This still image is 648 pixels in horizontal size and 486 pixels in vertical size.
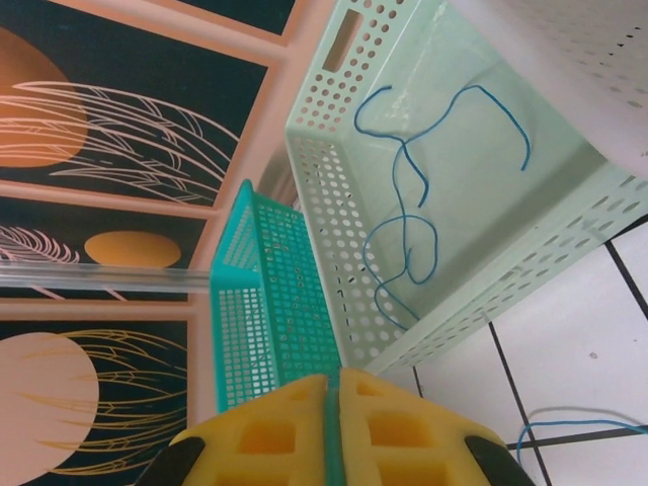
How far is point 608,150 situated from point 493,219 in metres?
0.167

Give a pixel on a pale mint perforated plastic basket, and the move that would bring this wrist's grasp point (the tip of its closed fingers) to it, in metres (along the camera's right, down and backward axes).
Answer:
(334, 203), offset (0.010, -0.083, -0.350)

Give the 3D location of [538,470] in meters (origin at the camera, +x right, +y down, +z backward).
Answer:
(0.140, 0.146, -0.259)

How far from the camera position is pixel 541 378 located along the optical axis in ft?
0.861

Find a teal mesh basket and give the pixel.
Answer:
(253, 324)

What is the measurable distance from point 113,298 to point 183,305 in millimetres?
144

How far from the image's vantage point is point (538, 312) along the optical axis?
268 mm

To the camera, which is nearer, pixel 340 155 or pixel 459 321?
pixel 459 321

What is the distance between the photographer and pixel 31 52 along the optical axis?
1.386 feet

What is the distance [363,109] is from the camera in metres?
0.483

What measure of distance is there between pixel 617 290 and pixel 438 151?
187mm

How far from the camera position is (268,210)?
1.790 ft

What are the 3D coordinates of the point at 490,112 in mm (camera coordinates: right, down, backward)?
(131, -106, -313)

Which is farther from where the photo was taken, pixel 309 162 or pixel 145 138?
pixel 145 138

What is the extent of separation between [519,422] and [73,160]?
62.4cm

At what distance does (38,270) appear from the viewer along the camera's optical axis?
783 millimetres

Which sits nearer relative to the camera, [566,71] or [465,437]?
[465,437]

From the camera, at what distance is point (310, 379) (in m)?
0.085

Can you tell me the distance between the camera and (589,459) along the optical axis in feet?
0.760
